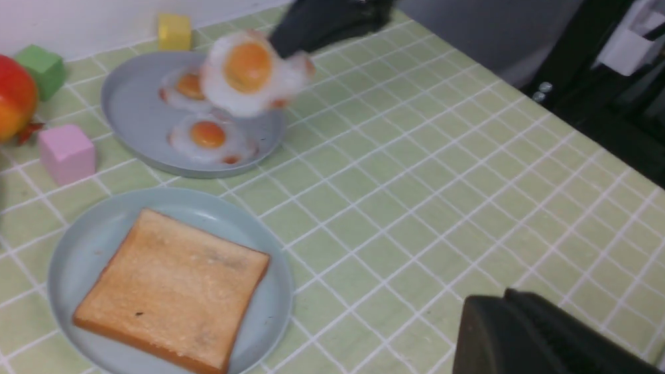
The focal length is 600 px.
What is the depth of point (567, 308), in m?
0.591
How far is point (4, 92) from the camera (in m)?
0.517
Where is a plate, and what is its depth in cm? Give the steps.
Pixel: (93, 237)
Edges: (48, 276), (292, 303)
Size in pixels = sqrt((292 - 48)^2 + (303 - 276)^2) = 245 px
Physical size: about 19.7 cm
Distance = focal length * physical size / size in pixels = 600 * 19.7 / 245 = 48.2 cm
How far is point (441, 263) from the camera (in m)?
0.597
